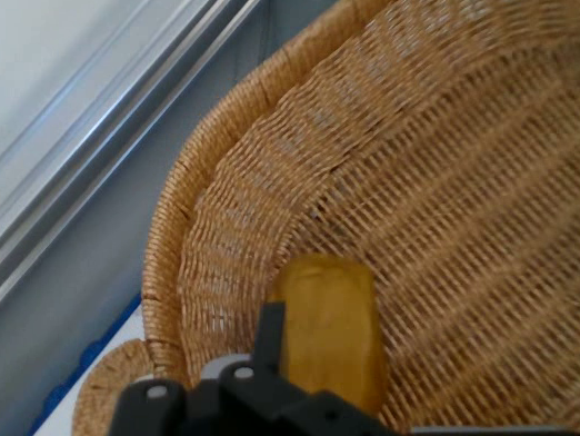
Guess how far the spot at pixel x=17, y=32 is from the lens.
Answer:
Approximately 48.9 cm
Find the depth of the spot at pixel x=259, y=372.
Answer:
Approximately 13.2 cm
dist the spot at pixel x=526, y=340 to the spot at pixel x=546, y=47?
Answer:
Approximately 17.0 cm
